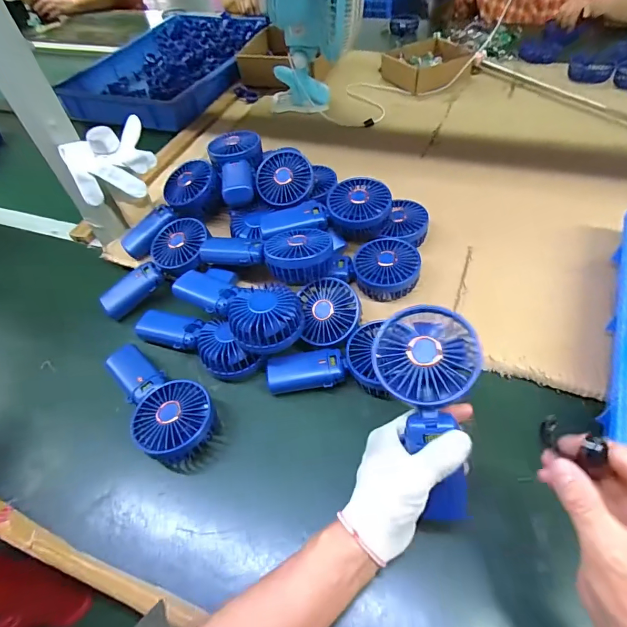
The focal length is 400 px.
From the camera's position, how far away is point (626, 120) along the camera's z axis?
0.752 metres

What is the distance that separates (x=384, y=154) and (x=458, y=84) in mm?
296

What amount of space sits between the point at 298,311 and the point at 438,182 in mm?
437

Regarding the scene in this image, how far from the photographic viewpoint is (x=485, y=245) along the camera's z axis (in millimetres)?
602

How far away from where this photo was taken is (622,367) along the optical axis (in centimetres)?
38.8

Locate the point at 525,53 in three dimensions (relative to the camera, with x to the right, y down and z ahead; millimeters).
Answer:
(530, -650, 1004)

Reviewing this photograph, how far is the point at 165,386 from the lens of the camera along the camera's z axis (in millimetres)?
461

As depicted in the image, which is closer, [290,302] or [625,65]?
[290,302]

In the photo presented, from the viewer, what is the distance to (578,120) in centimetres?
77.7

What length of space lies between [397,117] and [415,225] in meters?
0.385

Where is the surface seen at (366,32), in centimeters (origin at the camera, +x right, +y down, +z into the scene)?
(16.7, -88.6, 126.3)

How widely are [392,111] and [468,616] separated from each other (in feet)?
2.779

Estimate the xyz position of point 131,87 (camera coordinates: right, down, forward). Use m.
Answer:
(-0.486, -0.603, 1.068)

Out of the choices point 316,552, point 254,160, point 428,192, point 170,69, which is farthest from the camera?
point 170,69

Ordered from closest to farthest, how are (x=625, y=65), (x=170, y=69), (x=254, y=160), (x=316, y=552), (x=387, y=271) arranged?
(x=316, y=552)
(x=387, y=271)
(x=254, y=160)
(x=625, y=65)
(x=170, y=69)

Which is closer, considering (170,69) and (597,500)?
(597,500)

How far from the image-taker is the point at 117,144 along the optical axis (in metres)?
0.542

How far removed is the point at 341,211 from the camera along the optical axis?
0.539 m

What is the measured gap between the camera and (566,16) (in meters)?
1.059

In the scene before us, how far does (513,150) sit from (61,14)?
178.4 cm

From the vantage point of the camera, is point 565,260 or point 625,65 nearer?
point 565,260

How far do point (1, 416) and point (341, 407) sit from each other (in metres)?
0.463

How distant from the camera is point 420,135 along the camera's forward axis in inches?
31.39
